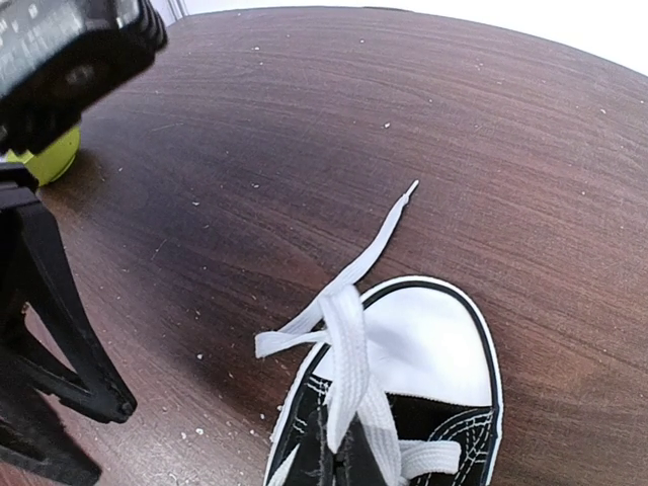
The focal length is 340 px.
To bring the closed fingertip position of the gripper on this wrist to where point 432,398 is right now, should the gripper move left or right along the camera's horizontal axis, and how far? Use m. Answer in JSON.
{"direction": "right", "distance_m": 0.034}

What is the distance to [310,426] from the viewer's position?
80 millimetres

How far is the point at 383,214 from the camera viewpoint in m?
0.210

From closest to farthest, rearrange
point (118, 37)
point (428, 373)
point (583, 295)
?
point (118, 37) < point (428, 373) < point (583, 295)

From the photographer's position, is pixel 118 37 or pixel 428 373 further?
pixel 428 373

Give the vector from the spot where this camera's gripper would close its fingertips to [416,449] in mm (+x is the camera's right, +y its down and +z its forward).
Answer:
(26, 10, -1)

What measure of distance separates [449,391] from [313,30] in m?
0.454

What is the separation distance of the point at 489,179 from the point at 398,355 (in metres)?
0.153

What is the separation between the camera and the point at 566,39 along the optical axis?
339mm

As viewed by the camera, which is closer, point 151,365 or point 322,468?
point 322,468

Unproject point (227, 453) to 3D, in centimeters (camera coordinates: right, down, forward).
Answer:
(-5.0, 10.4, 14.1)

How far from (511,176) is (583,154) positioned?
0.080 meters

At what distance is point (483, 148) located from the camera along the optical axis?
23.2cm

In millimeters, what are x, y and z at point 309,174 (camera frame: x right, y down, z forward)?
(-14, -47, 239)

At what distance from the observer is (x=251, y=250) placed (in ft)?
0.686

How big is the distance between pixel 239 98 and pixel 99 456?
0.326 meters

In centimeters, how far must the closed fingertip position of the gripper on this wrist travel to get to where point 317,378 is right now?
3.5

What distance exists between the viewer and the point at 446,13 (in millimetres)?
403

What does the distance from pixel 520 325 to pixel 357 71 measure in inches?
10.97

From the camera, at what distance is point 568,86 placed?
27.2 cm

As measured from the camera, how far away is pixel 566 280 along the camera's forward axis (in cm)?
16.5

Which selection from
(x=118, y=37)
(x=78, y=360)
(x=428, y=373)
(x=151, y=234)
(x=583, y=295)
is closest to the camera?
(x=118, y=37)

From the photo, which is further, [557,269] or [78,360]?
[557,269]

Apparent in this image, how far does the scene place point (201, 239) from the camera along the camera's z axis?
220 millimetres

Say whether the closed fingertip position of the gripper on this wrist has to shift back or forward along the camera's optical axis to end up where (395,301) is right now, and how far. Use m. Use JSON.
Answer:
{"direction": "forward", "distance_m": 0.040}

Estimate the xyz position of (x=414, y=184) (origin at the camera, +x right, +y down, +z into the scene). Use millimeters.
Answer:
(56, -37, 220)

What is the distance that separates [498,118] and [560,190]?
86mm
